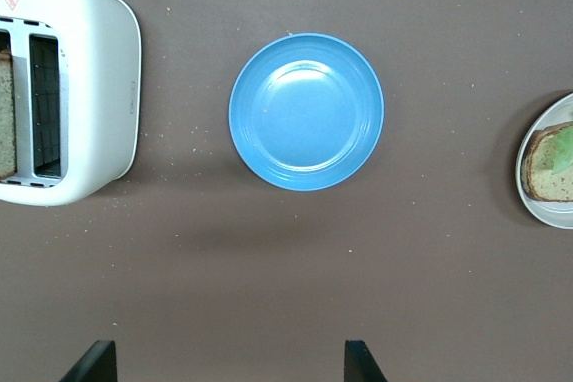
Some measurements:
(1) If the gripper moved a little to the left in this view, would it get closer to the toaster?
A) yes
B) no
Solution: A
(2) Which direction, left or right, in the camera's frame, would you tell someone to slide the toaster so it sits level with the gripper side to side?
A) right
B) left
Solution: A
